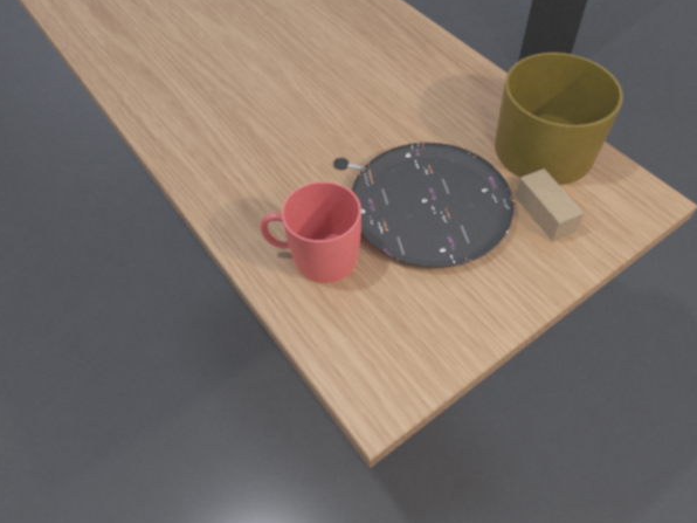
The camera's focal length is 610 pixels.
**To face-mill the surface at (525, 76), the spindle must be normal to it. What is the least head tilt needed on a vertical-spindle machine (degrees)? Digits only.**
89

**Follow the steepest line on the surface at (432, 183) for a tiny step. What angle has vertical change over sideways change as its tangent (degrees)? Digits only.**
0

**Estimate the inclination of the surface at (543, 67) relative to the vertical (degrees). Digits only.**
1

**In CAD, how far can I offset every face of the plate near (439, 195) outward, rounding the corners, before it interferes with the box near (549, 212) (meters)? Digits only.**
0.010

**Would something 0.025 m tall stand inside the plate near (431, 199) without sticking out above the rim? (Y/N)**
N

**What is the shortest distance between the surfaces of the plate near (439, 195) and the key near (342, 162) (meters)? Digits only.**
0.015

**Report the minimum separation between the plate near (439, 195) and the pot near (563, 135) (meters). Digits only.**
0.026

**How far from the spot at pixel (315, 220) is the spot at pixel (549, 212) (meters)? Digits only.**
0.319

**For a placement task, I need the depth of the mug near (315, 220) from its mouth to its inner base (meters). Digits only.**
0.097

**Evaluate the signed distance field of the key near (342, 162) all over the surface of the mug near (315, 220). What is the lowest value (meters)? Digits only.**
0.121

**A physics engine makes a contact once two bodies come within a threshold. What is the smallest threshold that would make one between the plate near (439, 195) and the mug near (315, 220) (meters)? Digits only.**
0.012

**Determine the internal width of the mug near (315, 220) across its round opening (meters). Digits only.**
0.093

